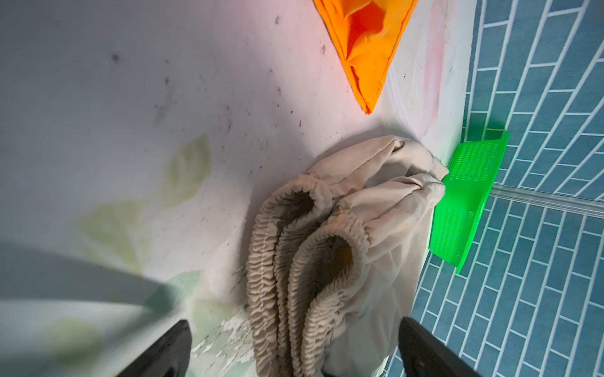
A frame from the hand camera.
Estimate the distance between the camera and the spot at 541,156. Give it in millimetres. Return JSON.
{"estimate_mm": 585}
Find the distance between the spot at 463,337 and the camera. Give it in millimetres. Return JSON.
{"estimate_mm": 717}
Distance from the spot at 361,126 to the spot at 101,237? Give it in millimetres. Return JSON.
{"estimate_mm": 180}
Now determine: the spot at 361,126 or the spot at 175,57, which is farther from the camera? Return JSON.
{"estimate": "spot at 361,126"}
